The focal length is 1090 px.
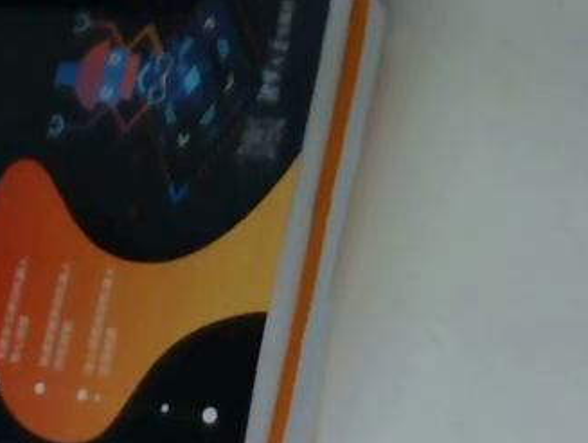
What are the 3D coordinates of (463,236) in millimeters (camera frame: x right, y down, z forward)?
(55, 5, 355)

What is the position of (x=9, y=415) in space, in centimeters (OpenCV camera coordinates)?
(-8.9, 6.1, 34.9)

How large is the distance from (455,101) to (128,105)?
11.0cm

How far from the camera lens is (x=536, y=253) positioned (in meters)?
0.344

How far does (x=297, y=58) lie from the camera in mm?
350

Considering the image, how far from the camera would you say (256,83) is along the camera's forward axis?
1.155ft

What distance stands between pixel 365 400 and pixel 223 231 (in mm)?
71

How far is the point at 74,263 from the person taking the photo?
357 millimetres

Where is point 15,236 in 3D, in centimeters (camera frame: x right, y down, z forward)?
(-9.2, 0.5, 36.8)

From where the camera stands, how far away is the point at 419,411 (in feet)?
1.112

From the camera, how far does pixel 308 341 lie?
33.8cm

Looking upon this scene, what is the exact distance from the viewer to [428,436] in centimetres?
33.5

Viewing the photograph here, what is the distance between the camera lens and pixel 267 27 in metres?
0.357

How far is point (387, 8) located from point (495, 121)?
6.3cm

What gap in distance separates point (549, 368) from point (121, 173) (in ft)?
0.494

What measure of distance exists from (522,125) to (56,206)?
156mm

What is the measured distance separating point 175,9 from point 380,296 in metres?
0.118

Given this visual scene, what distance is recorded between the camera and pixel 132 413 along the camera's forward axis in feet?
1.091
